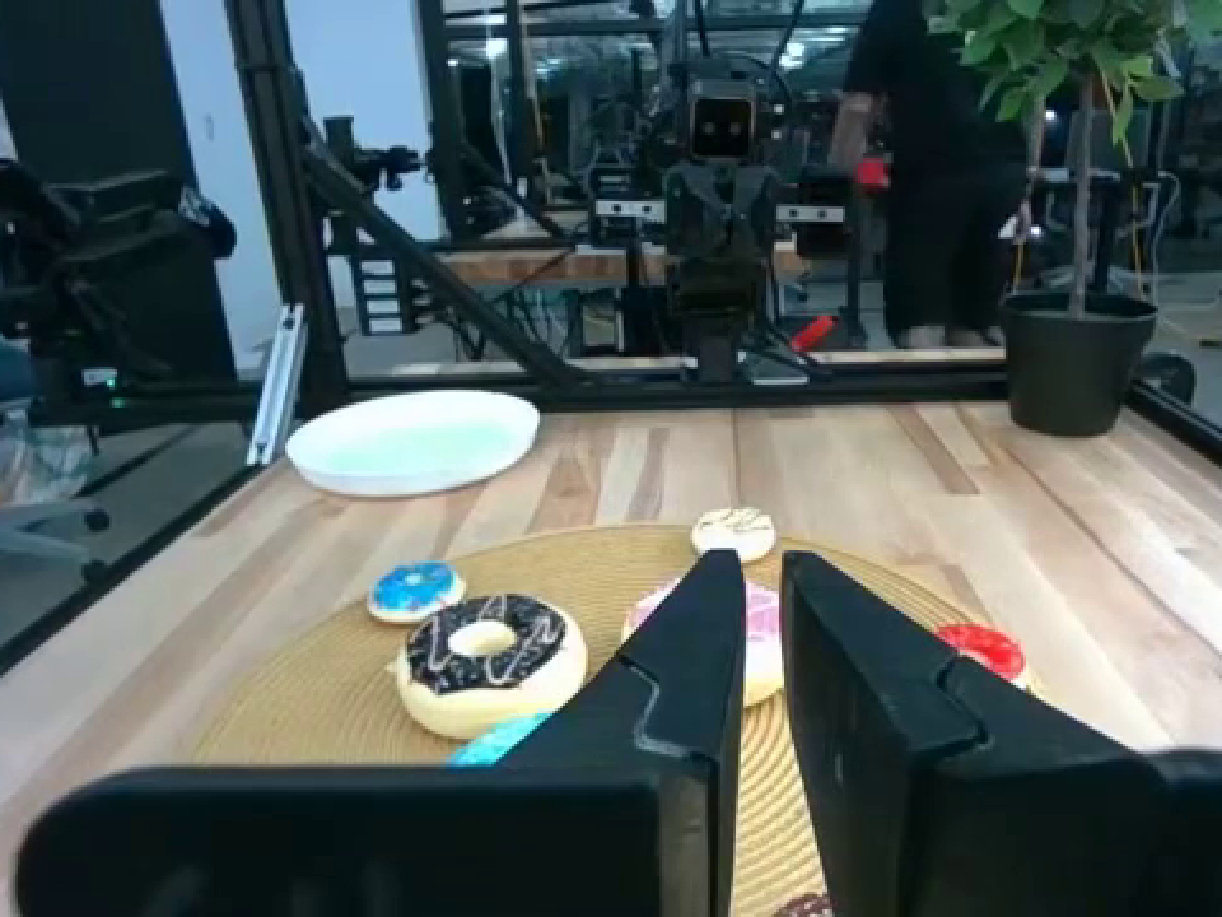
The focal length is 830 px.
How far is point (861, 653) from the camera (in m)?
0.078
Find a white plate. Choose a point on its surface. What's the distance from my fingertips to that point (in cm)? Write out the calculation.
Where the fingertips would meet: at (777, 596), depth ≈ 10.9 cm
White plate: at (408, 444), depth ≈ 67.3 cm
Ahead = object depth − fingertip depth = 67.3 − 10.9 = 56.4 cm
Right of the fingertips ≈ -24.4 cm
Down from the fingertips ≈ -2.6 cm
Straight-line distance = √(ahead² + right² + down²) = √(56.4² + (-24.4)² + (-2.6)²) = 61.5 cm
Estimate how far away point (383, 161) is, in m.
1.871
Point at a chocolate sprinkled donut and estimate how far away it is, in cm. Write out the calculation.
Location: (454, 673)
Edges: (408, 651), (563, 634)
Size in pixels = √((563 − 408)² + (651 − 634)²) = 156 px
True size ≈ 6.6 cm
Depth = focal length × true size / size in pixels = 830 × 6.6 / 156 = 35.1 cm
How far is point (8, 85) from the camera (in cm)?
256.1
